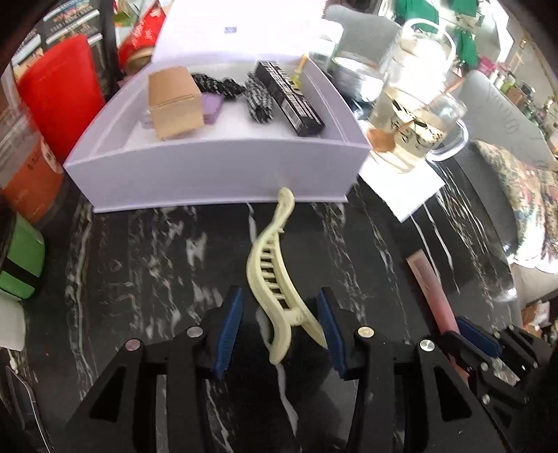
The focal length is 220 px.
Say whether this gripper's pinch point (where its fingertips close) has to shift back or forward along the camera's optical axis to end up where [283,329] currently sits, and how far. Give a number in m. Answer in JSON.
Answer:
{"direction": "back", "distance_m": 0.023}

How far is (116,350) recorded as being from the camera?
0.315 feet

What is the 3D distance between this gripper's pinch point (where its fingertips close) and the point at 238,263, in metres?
0.031

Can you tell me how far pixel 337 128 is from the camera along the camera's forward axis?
0.167 meters

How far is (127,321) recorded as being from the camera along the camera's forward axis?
108 millimetres

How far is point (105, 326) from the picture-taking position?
10.2 centimetres

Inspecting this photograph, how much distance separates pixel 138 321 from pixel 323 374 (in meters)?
0.122

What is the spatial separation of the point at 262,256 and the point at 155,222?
0.286 feet

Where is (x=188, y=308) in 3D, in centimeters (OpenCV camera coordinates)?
(-5.6, 4.5, 11.9)

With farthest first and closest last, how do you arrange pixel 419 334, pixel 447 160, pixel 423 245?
pixel 447 160 → pixel 423 245 → pixel 419 334

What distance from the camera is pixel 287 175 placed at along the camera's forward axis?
0.140 meters

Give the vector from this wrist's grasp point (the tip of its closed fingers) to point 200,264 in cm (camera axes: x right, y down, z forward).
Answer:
(-5.1, -1.6, 0.3)

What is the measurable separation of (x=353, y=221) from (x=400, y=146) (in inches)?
3.71

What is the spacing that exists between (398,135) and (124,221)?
0.819 ft

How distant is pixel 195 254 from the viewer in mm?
136

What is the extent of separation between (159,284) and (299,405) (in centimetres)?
11.7

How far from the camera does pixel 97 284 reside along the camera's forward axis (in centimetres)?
11.3

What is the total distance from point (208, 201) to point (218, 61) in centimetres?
22.6

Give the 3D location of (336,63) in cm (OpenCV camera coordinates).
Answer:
(8.7, -25.5, 23.1)

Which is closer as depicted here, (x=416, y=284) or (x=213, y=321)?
(x=213, y=321)

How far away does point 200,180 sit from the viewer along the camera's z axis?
0.133 meters

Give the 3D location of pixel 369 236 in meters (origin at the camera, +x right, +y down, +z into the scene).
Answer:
(0.073, 0.001, 0.160)

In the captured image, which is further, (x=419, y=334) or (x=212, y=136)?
(x=212, y=136)

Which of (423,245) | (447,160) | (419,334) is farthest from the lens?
(447,160)

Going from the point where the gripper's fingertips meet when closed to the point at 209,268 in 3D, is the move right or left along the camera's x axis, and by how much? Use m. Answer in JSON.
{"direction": "left", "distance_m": 0.044}

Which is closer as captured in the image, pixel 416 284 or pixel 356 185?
pixel 416 284

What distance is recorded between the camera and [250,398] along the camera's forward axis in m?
0.099
